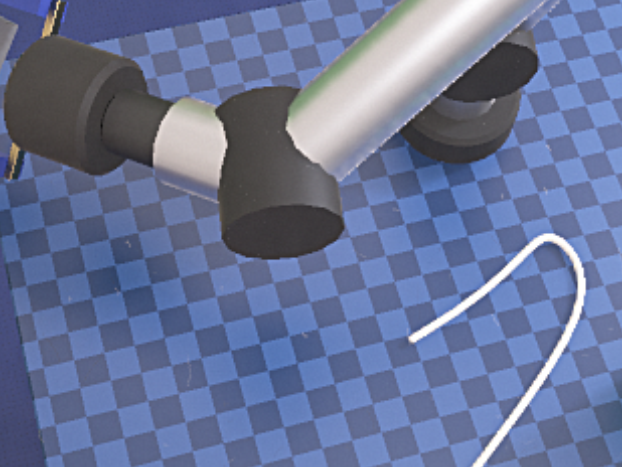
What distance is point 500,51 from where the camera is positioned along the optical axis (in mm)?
790

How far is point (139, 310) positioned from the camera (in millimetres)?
848

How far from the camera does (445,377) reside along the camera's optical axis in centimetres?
83.4

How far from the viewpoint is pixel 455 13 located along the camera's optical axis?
0.669 metres

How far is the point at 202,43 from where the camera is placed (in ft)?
3.121

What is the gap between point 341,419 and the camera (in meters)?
0.818

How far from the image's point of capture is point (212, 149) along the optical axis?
2.304ft

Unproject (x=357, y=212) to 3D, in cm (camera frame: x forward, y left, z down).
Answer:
(89.0, -3.5, -1.6)

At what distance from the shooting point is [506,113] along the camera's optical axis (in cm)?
89.2

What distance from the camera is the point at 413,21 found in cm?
67.5
